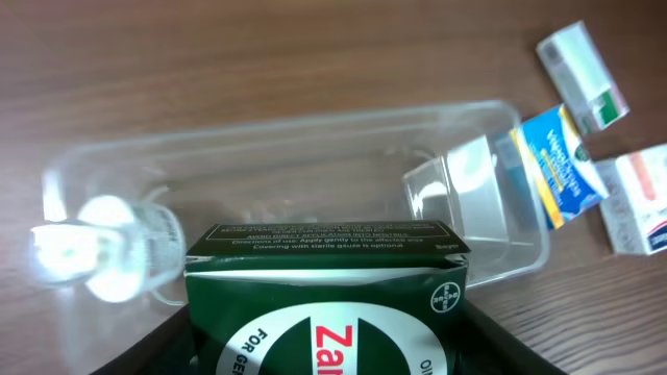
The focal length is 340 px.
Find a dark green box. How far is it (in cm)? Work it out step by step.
Location: (328, 302)
Opposite edges: (187, 303), (463, 296)
Size in pixels = √((463 - 187)² + (303 - 296)²) = 276 px
Real size ≈ 6.0 cm
Distance from the camera = focal length × real size / size in pixels = 340 × 6.0 / 276 = 7.4 cm
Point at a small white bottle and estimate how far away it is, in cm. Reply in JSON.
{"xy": [99, 250], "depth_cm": 17.5}
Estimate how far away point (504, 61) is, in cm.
38.2
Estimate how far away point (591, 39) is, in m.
0.41
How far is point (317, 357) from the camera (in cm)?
7.5
